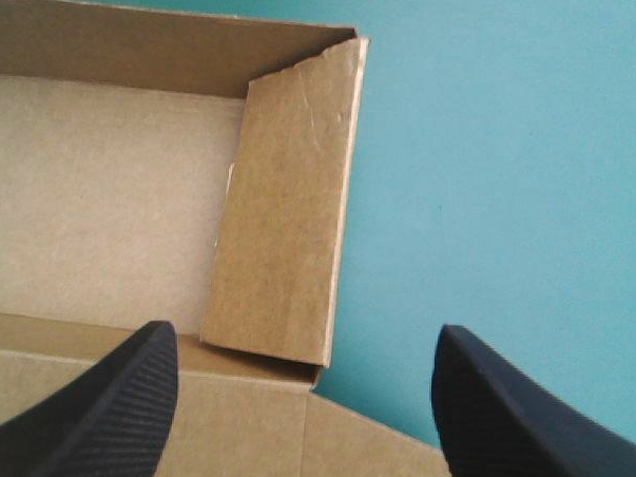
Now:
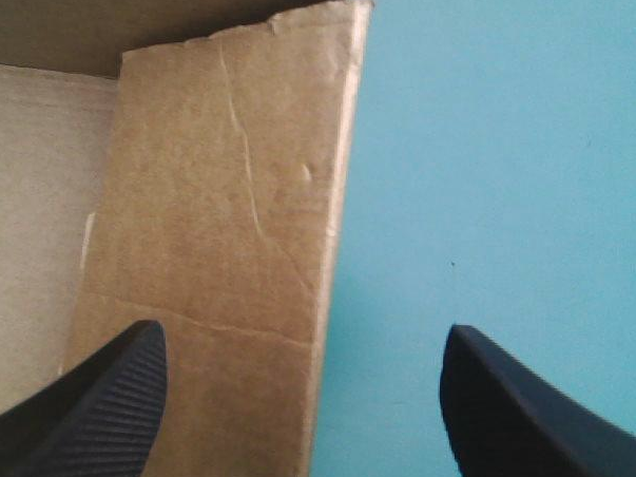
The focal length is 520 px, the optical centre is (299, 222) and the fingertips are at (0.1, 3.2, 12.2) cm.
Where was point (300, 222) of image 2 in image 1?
[335, 139]
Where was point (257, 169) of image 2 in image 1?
[316, 121]
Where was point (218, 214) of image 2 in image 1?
[298, 146]
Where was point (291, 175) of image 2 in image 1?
[332, 120]
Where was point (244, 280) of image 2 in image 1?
[310, 171]
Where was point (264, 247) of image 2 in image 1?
[319, 155]
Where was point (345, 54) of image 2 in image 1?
[356, 62]
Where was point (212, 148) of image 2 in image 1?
[295, 117]
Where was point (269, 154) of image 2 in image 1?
[322, 113]
